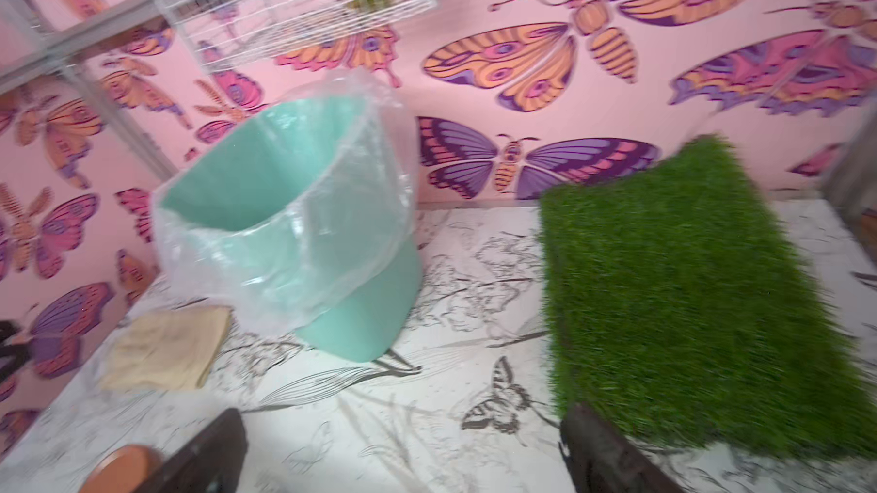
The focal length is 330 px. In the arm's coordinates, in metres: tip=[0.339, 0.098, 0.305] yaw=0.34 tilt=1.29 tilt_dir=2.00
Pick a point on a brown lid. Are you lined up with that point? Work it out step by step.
Brown lid: pixel (112, 484)
Spot straight below the gripper: below the image
Error right in the image ≈ -0.351 m
Error up in the image ≈ 0.040 m
Image right, in the arm's axes = (cos(yaw), sin(yaw)) = (cos(0.34), sin(0.34)) = (0.943, 0.333)
Image up, in the arm's axes = (-sin(yaw), cos(yaw)) = (-0.333, 0.943)
Move = error right × image right + error up × image up = -0.351 × (0.943, 0.333) + 0.040 × (-0.333, 0.943) = (-0.344, -0.079) m
Target = tip + move = (0.339, 0.098) + (-0.344, -0.079) = (-0.005, 0.019) m
Length of the move = √((-0.344)² + (-0.079)²) = 0.353 m
Lined up (within 0.02 m)? 0.353 ≥ 0.02, so no
